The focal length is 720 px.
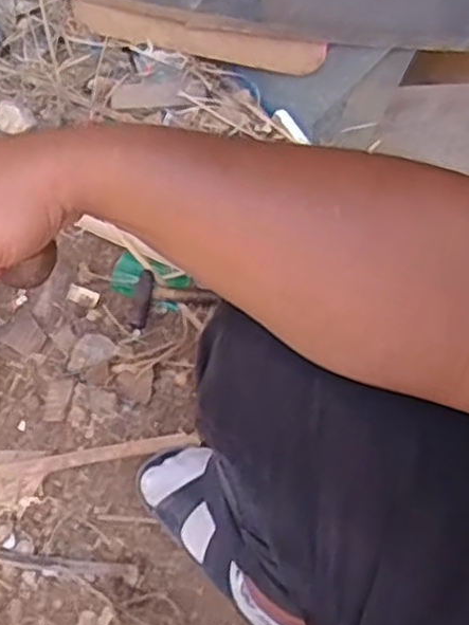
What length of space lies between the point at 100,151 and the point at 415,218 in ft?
0.499

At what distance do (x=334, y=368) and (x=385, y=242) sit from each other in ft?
0.248

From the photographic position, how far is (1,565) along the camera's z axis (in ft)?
2.482

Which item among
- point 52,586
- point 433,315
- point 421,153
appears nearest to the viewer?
point 433,315

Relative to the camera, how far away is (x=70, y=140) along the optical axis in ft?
1.115

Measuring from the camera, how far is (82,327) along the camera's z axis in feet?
2.968

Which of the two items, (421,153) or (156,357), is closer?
(156,357)

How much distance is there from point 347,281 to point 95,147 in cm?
13.6

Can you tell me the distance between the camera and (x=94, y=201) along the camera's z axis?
345 mm

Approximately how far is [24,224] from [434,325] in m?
0.196

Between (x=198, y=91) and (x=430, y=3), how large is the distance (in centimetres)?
34.3

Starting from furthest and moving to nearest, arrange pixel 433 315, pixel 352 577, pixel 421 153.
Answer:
pixel 421 153, pixel 352 577, pixel 433 315

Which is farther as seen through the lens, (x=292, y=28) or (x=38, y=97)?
(x=38, y=97)

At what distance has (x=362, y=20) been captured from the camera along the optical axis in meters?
0.907

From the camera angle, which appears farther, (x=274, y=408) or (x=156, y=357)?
(x=156, y=357)

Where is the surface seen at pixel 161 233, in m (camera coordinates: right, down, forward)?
(-0.037, -0.040, 0.355)

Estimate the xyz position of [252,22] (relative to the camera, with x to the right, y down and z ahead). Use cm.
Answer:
(2.6, -39.7, 94.8)

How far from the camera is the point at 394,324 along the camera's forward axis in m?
0.345

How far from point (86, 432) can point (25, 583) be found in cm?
16.6

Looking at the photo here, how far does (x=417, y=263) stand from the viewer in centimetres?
34.0

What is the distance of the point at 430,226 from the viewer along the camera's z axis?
1.126ft

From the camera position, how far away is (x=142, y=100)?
1042 mm

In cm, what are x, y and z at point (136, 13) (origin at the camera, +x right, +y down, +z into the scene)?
(-15.1, -46.9, 105.9)
